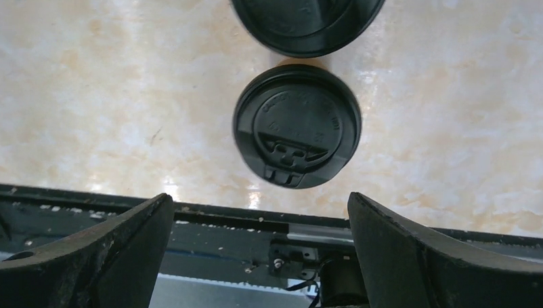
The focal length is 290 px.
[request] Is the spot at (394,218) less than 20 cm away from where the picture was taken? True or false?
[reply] True
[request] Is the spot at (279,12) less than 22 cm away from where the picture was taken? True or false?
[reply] True
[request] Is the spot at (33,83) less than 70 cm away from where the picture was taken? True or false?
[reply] True
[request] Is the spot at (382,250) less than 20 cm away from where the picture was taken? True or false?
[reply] True
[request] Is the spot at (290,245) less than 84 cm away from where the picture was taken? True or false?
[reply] True
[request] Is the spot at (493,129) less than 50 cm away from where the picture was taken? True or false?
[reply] True
